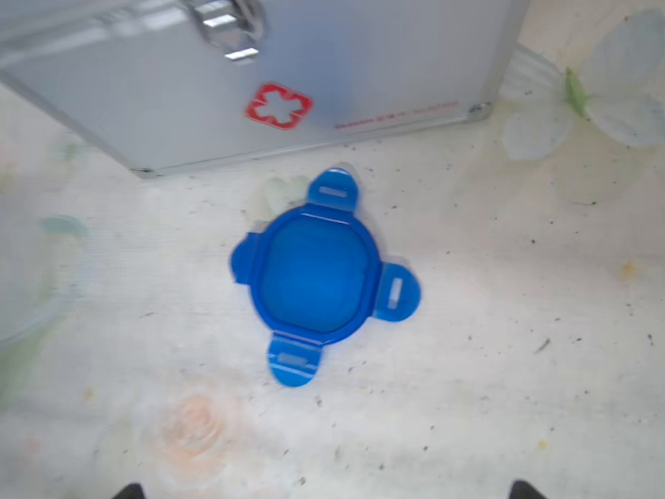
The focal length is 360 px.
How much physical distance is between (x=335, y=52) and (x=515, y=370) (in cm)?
18.8

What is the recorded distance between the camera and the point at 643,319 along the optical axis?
0.202 m

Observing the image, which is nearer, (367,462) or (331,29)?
(331,29)

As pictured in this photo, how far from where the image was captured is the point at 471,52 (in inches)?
7.67

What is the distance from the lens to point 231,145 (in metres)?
0.256

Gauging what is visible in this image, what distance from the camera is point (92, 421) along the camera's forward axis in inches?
9.85

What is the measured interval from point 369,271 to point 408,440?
9.8cm

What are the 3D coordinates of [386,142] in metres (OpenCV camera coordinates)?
(0.037, -0.067, 0.258)

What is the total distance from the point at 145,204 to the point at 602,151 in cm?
31.5

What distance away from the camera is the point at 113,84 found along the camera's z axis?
0.195 meters

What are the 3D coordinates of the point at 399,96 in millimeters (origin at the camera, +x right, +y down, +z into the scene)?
(39, -81, 222)

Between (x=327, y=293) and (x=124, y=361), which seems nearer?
(x=327, y=293)

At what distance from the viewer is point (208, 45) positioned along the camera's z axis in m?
0.176

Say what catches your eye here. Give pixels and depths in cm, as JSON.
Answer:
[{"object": "blue lid", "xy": [315, 278], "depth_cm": 23.6}, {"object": "silver case", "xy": [377, 38], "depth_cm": 18.1}]

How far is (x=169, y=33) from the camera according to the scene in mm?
170

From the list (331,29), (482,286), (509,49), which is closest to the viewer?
(331,29)

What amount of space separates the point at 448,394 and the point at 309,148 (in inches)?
7.06

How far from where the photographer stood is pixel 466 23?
17.7 cm
